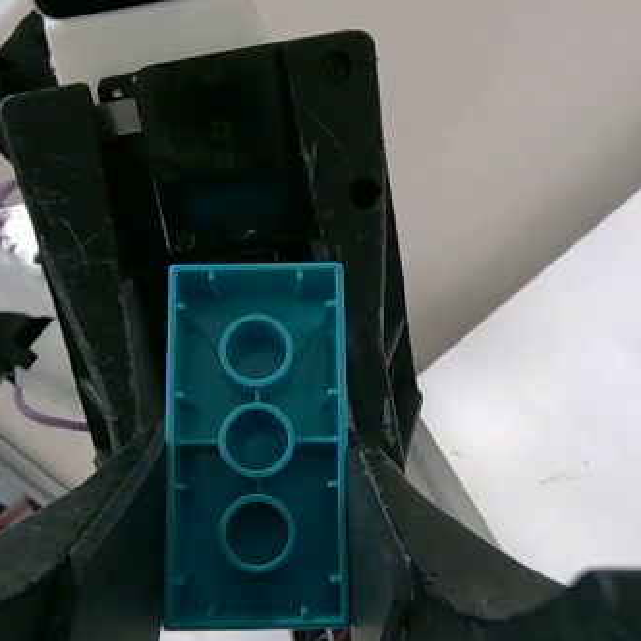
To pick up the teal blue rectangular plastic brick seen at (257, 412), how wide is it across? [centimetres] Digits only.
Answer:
3.0
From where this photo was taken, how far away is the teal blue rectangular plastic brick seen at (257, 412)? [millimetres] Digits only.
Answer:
129
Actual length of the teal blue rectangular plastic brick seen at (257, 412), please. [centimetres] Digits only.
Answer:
6.2
